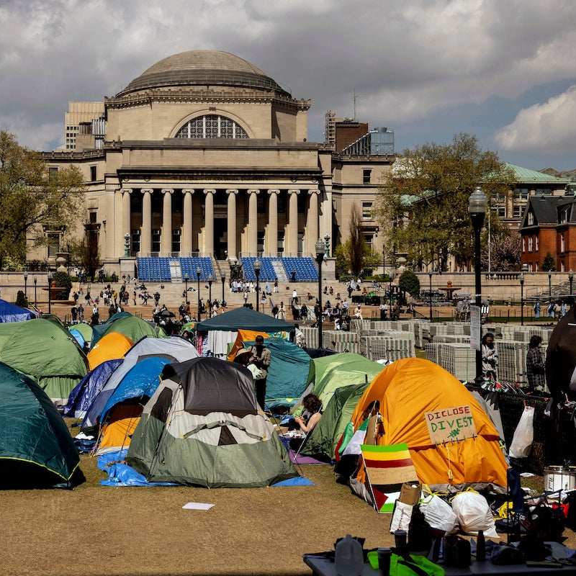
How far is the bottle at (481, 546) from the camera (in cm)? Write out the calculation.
Edge pixels: (480, 530), (480, 562)
True span ~ 33.1 cm
Span in pixels = 562 - 530 = 32 px
Focal length ~ 850 px
Distance from the camera = focal length * true span / span in pixels = 850 * 33.1 / 32 = 879.2 cm
